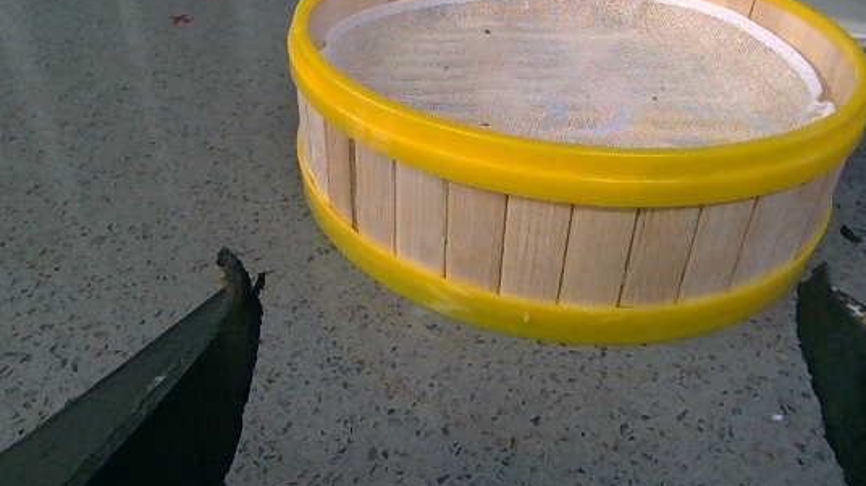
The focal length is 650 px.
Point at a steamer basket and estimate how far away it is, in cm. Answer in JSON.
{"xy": [521, 236], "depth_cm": 18.0}
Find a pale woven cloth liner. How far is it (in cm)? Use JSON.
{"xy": [571, 60], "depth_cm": 31.2}
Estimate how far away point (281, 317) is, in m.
0.201
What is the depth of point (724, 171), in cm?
17.0
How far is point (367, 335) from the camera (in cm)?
19.7
